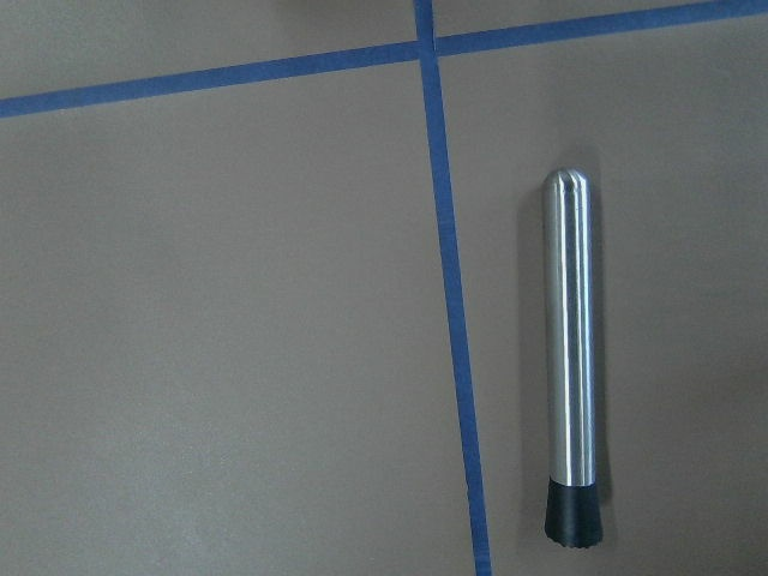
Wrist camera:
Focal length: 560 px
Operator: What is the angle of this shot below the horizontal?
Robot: Roughly 81°.
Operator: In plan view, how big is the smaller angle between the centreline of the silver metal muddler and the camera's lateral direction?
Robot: Roughly 87°.
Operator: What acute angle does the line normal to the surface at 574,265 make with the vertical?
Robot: Roughly 3°.
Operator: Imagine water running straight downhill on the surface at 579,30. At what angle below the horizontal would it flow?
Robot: Roughly 0°.
